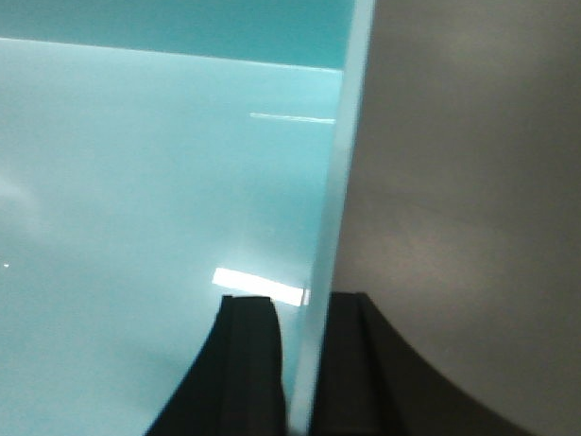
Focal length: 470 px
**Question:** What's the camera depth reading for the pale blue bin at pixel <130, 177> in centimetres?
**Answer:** 21.5

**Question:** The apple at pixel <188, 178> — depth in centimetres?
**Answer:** apple not visible

